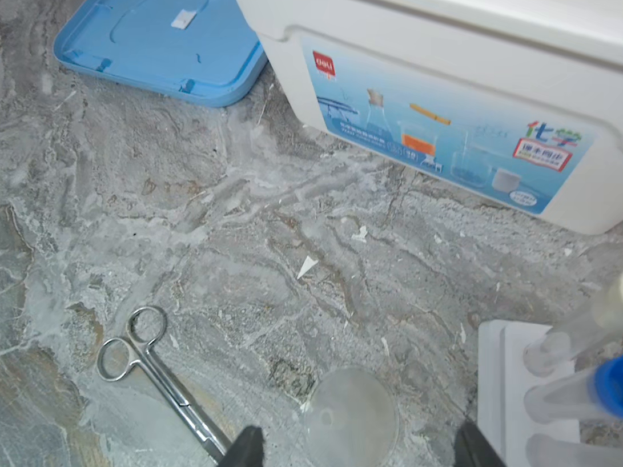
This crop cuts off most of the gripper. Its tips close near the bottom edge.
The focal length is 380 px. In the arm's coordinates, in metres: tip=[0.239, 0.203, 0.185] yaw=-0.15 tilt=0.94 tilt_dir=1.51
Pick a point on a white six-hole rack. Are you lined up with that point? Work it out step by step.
White six-hole rack: at (507, 365)
Going straight down, the gripper lands at: (385, 438)
Gap right in the image ≈ 0.071 m
Gap up in the image ≈ 0.033 m
Image right, in the arm's axes = (cos(yaw), sin(yaw)) = (cos(-0.15), sin(-0.15)) = (0.989, -0.149)
Image up, in the arm's axes = (-sin(yaw), cos(yaw)) = (0.149, 0.989)
Move = gap right × image right + gap up × image up = 0.071 × (0.989, -0.149) + 0.033 × (0.149, 0.989) = (0.075, 0.022) m
New position = tip + move = (0.239, 0.203) + (0.075, 0.022) = (0.314, 0.225) m
Distance to move = √(0.075² + 0.022²) = 0.078 m
Lined up (within 0.02 m)? 0.078 ≥ 0.02, so no
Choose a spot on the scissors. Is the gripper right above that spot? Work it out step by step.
Scissors: at (151, 365)
Going straight down, the gripper lands at: (385, 438)
Gap right in the image ≈ -0.169 m
Gap up in the image ≈ 0.045 m
Image right, in the arm's axes = (cos(yaw), sin(yaw)) = (cos(-0.15), sin(-0.15)) = (0.989, -0.149)
Image up, in the arm's axes = (-sin(yaw), cos(yaw)) = (0.149, 0.989)
Move = gap right × image right + gap up × image up = -0.169 × (0.989, -0.149) + 0.045 × (0.149, 0.989) = (-0.160, 0.070) m
New position = tip + move = (0.239, 0.203) + (-0.160, 0.070) = (0.079, 0.273) m
Distance to move = √((-0.160)² + 0.070²) = 0.175 m
Lined up (within 0.02 m)? 0.175 ≥ 0.02, so no
